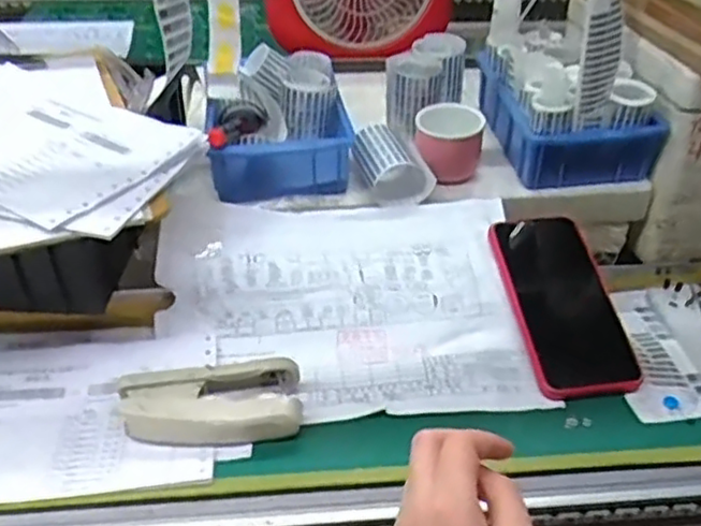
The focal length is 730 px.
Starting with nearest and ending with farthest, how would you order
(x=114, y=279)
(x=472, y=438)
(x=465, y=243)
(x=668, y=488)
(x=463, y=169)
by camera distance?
(x=472, y=438)
(x=668, y=488)
(x=114, y=279)
(x=465, y=243)
(x=463, y=169)

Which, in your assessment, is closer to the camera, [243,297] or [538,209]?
[243,297]

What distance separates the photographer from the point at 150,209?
49.1 cm

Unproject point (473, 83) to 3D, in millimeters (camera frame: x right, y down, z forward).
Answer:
(142, -207, 833)

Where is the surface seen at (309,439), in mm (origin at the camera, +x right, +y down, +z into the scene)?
(-27, 118, 486)

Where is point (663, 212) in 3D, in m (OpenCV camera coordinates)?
(0.299, -0.049, 0.687)

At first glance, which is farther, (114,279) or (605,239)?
(605,239)

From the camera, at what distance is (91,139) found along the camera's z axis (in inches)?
21.67

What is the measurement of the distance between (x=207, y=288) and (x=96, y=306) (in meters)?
0.082

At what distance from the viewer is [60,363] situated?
535mm

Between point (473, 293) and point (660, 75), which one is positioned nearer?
point (473, 293)

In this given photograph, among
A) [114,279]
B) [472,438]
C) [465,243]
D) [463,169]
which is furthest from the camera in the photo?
[463,169]

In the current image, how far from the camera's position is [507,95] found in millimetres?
699

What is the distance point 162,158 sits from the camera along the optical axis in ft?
1.715

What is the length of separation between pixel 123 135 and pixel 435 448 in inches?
13.44

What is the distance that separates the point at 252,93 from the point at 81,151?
23.3 cm

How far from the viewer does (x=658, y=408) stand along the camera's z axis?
51.1cm

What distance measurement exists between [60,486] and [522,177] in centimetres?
46.4

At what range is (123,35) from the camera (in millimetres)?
1049

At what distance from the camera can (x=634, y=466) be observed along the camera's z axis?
18.24 inches

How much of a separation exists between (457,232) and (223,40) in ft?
0.878

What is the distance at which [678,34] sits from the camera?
24.81 inches

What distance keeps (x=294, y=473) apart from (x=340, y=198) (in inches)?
11.20
